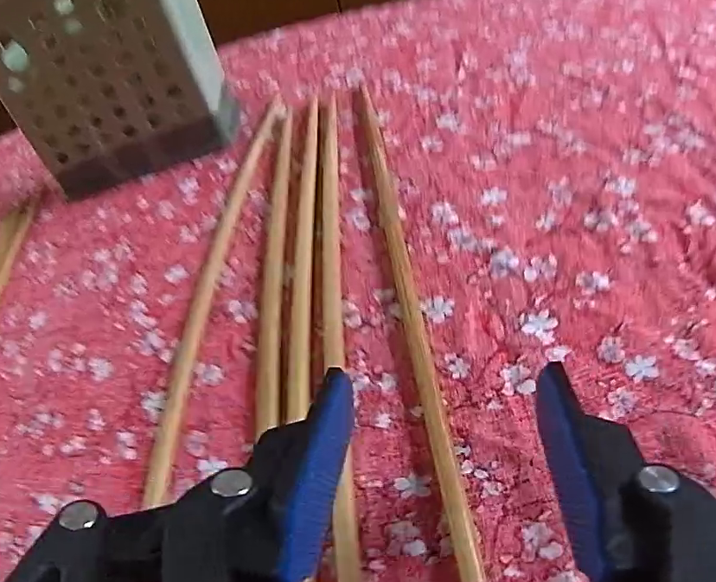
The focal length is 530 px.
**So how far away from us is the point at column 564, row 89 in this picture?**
25.7 cm.

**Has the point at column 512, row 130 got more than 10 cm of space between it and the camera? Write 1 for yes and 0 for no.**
1

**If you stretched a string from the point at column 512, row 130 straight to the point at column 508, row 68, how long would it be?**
6.5 cm.

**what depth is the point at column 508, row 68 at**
28.4 cm.

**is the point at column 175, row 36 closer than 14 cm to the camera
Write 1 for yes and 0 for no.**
0

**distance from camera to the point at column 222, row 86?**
30.2 cm.

